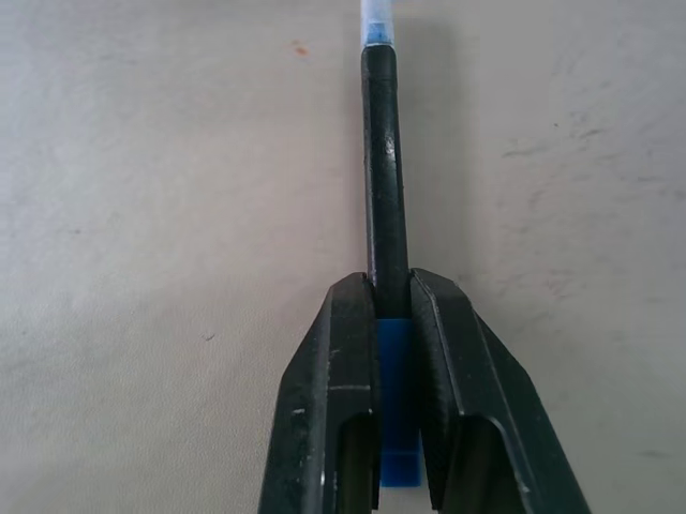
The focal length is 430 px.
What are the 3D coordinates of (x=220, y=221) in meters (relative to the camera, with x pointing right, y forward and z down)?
(-0.032, 0.109, -0.010)

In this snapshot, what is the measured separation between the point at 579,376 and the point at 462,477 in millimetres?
49

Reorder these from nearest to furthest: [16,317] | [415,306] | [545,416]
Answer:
[545,416] → [415,306] → [16,317]

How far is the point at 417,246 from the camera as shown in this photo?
105mm

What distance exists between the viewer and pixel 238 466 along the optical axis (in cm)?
9.2

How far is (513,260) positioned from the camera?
0.10m

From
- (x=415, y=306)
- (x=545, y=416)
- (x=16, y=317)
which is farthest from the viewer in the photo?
(x=16, y=317)

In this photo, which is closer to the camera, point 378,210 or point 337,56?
point 378,210

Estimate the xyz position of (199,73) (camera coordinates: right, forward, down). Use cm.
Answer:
(-4.1, 12.0, -5.3)

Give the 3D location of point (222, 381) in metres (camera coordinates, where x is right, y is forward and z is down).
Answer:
(-0.028, 0.098, 0.029)

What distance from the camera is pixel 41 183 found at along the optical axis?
0.377 ft

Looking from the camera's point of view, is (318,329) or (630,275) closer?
(318,329)

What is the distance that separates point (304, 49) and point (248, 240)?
0.06 metres

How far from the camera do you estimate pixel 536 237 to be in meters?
0.10

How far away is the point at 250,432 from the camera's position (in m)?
0.09

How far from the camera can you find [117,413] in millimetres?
97

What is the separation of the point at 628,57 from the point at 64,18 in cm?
16.5

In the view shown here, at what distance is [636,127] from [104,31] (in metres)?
0.15

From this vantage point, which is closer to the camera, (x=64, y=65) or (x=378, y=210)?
(x=378, y=210)

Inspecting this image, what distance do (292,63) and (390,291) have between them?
0.07m

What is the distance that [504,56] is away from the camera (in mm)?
115

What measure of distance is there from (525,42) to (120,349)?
13.3 centimetres

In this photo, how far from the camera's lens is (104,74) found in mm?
123
